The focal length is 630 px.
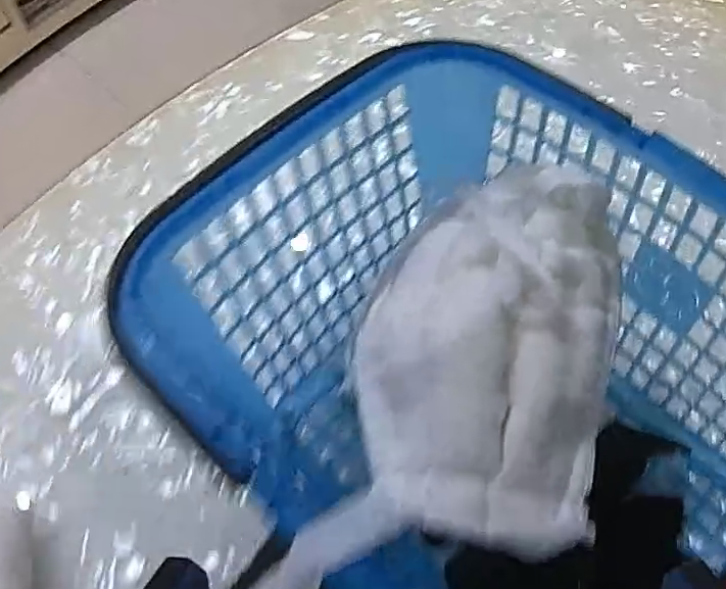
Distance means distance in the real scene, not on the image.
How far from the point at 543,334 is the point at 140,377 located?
0.13 meters

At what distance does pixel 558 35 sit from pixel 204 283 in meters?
0.37

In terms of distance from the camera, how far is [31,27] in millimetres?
1293

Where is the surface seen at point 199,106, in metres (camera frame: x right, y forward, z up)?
(-0.123, 0.445, 0.143)

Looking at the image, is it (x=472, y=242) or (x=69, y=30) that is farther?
(x=69, y=30)

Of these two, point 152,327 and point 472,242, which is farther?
point 472,242

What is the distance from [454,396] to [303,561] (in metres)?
0.08

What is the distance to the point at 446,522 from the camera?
179mm

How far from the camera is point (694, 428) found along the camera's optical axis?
263 mm

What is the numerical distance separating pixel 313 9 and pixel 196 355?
1271 mm

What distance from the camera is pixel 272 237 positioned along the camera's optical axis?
241mm

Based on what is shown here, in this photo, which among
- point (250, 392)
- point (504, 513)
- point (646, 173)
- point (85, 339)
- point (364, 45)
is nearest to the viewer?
point (504, 513)

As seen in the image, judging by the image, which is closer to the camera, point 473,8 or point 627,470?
point 627,470

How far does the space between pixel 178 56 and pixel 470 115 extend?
1172mm

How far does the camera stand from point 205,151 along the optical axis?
1.366 ft

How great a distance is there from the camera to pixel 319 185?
0.25 m

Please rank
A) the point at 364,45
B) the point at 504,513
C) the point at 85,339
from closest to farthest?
the point at 504,513
the point at 85,339
the point at 364,45

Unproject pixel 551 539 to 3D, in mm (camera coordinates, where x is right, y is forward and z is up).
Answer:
(58, 176, -75)

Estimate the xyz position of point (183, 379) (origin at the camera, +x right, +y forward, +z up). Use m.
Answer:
(-0.051, 0.172, -0.023)

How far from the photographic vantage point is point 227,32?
1.28 metres

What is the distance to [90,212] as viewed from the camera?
1.313ft

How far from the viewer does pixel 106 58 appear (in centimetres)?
128.6

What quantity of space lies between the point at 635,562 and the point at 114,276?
212 millimetres
